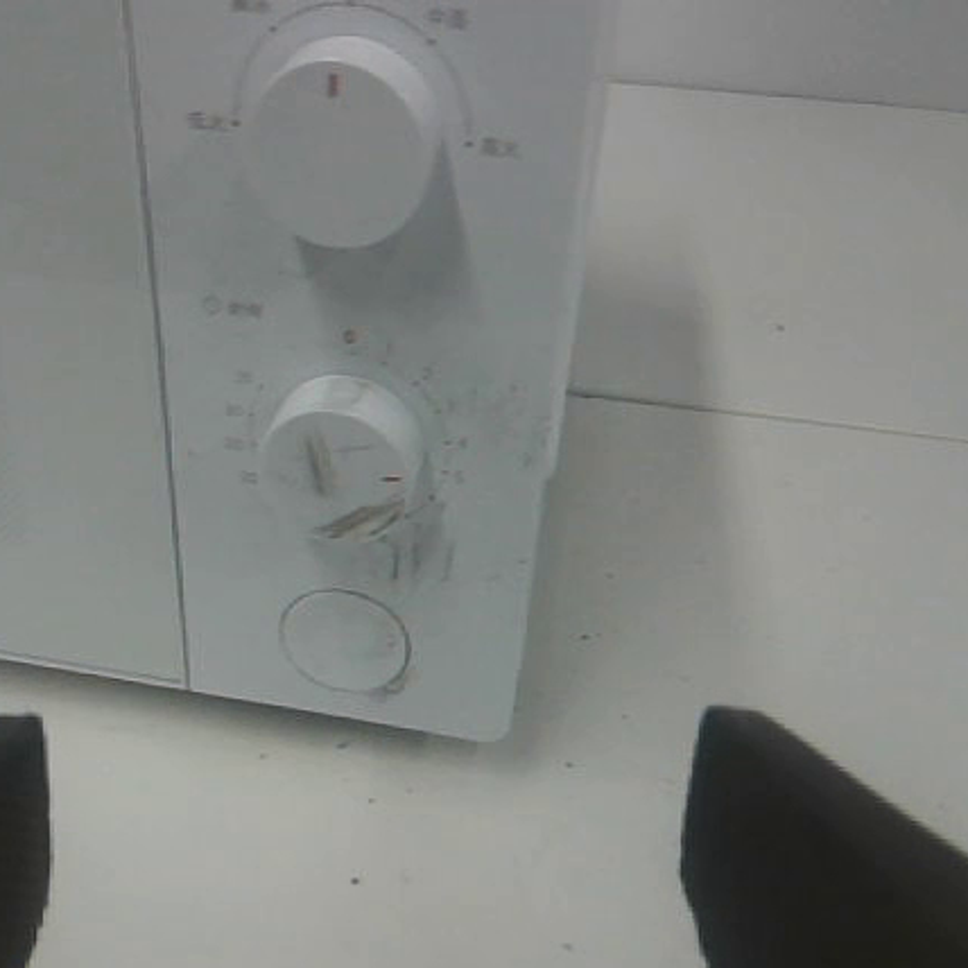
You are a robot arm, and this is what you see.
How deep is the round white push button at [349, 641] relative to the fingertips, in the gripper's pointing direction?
6.7 inches
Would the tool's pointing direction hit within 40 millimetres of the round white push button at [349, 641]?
no
